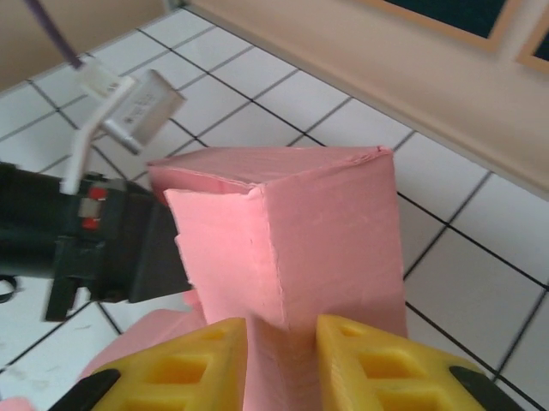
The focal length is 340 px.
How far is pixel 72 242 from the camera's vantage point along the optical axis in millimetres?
152

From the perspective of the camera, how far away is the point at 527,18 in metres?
0.308

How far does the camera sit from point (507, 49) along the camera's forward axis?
1.093 ft

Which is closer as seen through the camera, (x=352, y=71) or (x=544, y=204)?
(x=544, y=204)

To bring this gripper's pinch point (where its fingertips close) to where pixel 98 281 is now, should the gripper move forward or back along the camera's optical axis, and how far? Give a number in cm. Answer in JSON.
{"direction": "forward", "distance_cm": 7.0}

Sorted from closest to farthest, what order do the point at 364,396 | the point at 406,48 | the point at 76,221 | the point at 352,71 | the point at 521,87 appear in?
the point at 364,396
the point at 76,221
the point at 521,87
the point at 406,48
the point at 352,71

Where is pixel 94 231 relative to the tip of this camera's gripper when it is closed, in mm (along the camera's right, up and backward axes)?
(-86, 24, -65)

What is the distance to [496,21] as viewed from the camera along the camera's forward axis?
0.326 metres

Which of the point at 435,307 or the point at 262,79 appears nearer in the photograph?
the point at 435,307

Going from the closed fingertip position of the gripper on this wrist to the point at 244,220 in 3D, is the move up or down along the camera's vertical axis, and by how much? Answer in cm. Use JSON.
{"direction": "up", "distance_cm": 3.2}

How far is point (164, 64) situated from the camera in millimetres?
537

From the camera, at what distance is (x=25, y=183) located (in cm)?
16.7

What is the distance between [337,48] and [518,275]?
366 mm

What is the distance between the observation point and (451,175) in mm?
385

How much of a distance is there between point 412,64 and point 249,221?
420 mm

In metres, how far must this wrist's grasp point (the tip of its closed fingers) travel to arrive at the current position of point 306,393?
0.018

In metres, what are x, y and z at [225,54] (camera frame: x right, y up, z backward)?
(-0.079, 0.251, -0.546)

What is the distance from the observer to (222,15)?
24.39 inches

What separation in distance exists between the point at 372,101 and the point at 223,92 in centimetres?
21.2

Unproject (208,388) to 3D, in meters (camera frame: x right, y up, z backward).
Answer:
(-0.011, -0.031, -0.059)

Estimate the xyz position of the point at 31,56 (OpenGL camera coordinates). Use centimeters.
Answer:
(-40.6, 25.6, -56.1)

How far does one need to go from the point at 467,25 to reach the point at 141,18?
59.0 cm

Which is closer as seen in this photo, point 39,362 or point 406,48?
point 39,362

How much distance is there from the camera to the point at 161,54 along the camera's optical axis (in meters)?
0.555

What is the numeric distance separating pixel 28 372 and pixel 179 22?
579 millimetres

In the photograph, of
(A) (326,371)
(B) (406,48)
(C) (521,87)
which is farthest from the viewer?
(B) (406,48)

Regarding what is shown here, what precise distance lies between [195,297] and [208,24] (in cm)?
54.8
